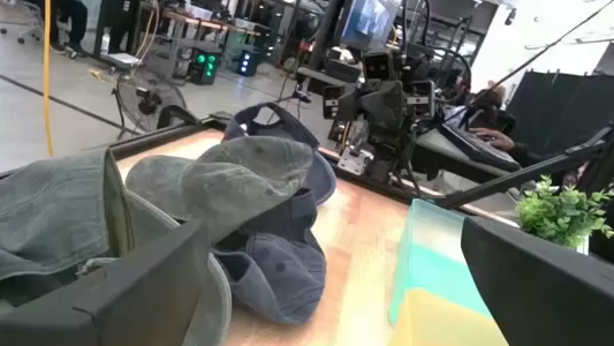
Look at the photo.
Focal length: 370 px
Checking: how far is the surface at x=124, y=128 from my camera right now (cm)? Approximately 301.0 centimetres.
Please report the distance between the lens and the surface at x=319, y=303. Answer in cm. Approximately 38.5 centimetres.
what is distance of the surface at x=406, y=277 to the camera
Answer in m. Approximately 0.404 metres.
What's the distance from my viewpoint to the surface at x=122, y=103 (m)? Approximately 2.786 metres.
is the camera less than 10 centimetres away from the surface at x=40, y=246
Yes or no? No.
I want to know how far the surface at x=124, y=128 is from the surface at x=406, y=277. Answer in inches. Approximately 121.9 inches.
